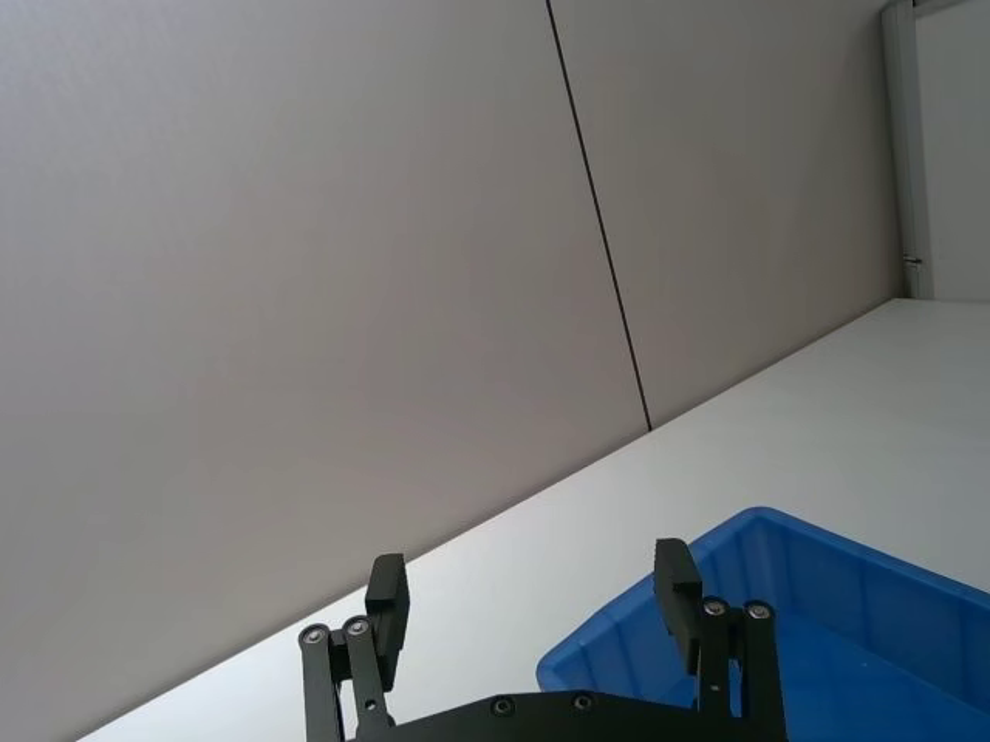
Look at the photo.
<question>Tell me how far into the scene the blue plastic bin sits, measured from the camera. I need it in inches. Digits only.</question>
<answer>13</answer>
